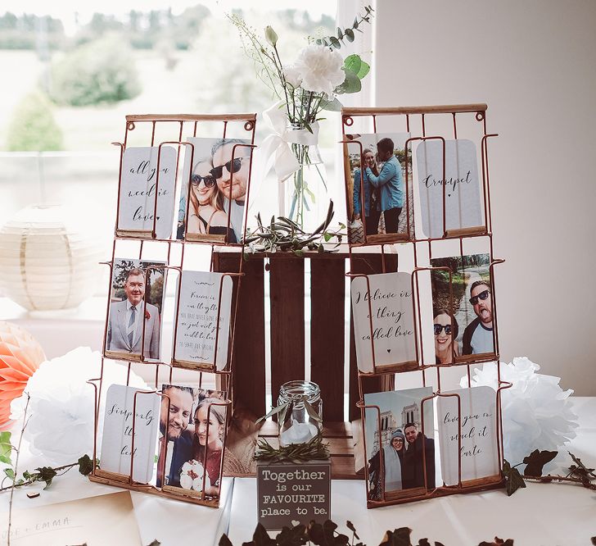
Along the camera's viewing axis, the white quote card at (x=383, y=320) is 4.6 feet out.
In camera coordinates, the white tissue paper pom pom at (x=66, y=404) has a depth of 5.0 feet.
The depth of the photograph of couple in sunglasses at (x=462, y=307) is 4.7 feet.
